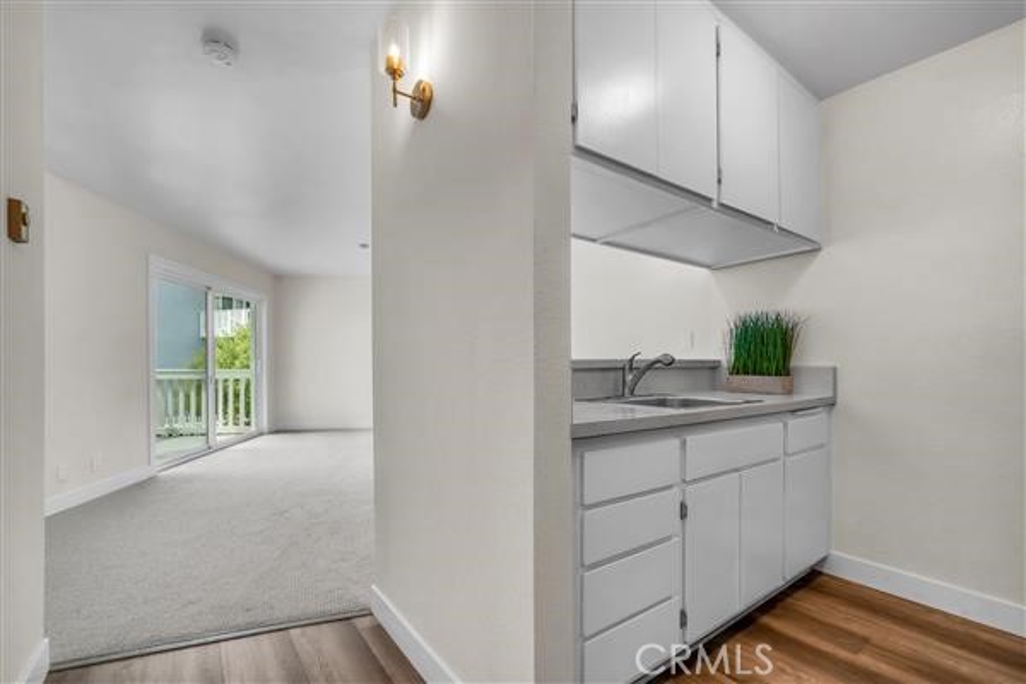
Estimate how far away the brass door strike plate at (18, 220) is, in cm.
143.2
